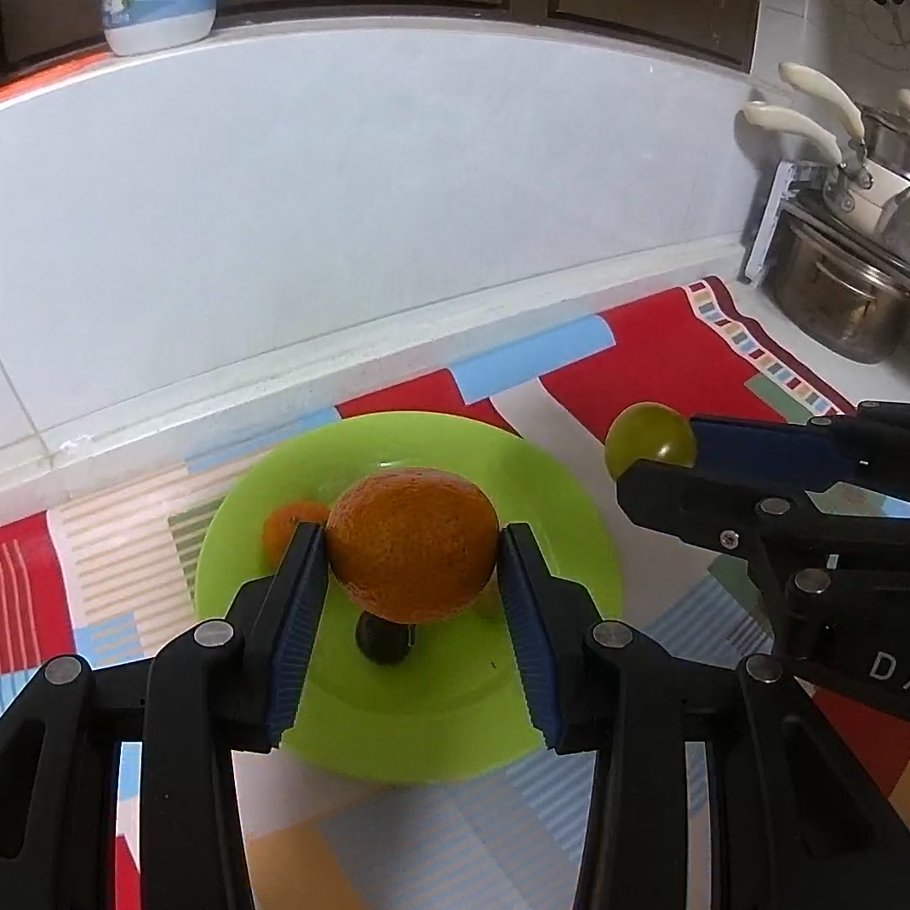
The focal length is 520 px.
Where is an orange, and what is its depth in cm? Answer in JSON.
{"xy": [410, 552], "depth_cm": 10.3}
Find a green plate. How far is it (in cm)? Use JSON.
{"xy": [418, 728], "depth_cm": 19.7}
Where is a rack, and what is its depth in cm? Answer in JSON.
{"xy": [783, 208], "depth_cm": 45.1}
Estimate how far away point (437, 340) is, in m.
0.36
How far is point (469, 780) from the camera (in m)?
0.19
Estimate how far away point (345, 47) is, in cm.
21.6
